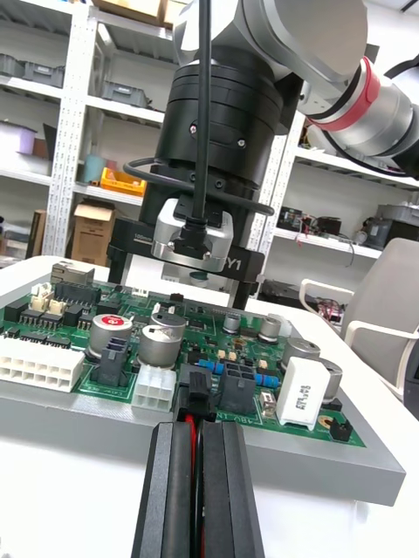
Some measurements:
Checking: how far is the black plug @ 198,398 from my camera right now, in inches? 5 in.
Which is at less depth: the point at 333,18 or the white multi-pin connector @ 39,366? The white multi-pin connector @ 39,366.
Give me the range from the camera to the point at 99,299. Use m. 0.22 m.
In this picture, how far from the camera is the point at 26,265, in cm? 73 cm.
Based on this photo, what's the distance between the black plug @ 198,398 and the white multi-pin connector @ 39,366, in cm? 6 cm.
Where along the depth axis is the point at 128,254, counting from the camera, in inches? 11 in.
